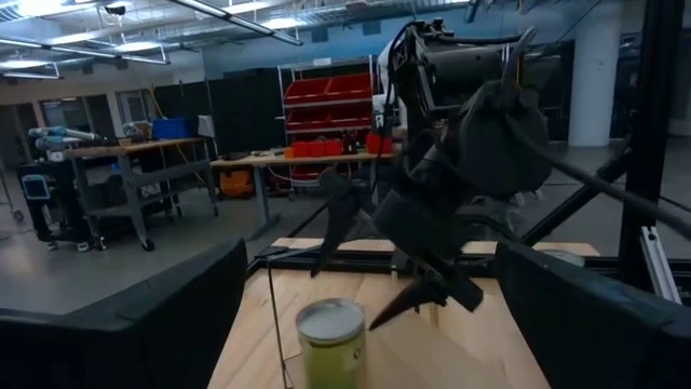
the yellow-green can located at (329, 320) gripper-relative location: Left 0.028 m, down 0.173 m and forward 0.183 m
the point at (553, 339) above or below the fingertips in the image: Below
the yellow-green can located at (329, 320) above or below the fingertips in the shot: Below
